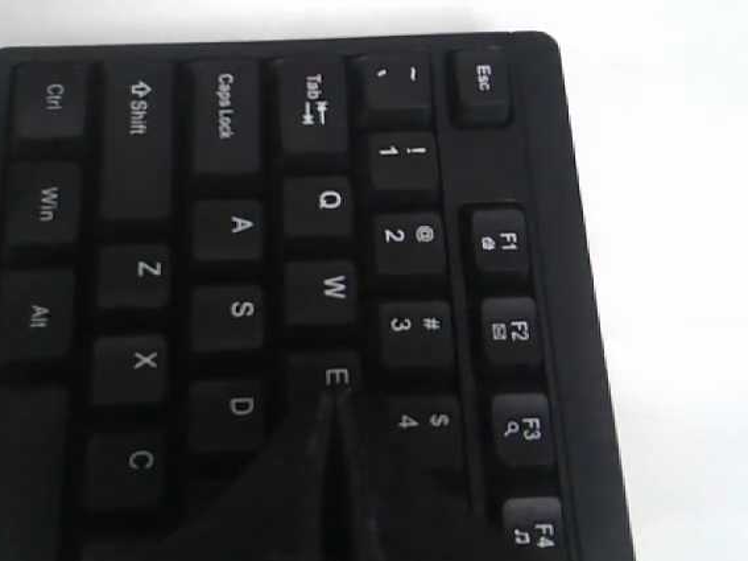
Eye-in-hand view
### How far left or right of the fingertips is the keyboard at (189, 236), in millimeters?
30 millimeters to the left.

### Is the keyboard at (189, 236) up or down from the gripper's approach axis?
Up.

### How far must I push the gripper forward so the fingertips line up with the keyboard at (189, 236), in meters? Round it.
0.03 meters.

